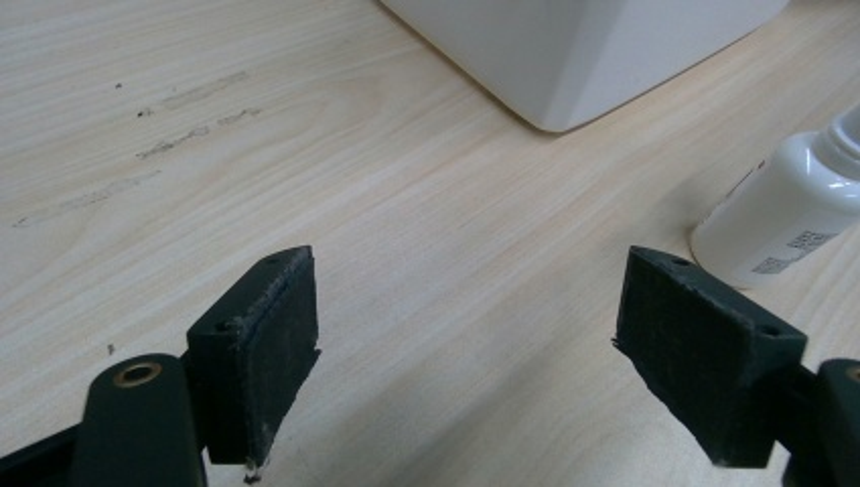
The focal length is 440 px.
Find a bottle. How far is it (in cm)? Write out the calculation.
Pixel: (792, 214)
Opposite edges: (763, 163), (821, 243)
Apparent size = sqrt((821 - 763)^2 + (243 - 163)^2) = 99 px
Physical size ≈ 3.0 cm
Distance = focal length * physical size / apparent size = 440 * 3.0 / 99 = 13.3 cm
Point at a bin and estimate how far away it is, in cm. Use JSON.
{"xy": [579, 51], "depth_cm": 15.9}
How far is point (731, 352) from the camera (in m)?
0.07
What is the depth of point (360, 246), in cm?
16.0
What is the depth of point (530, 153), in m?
0.19
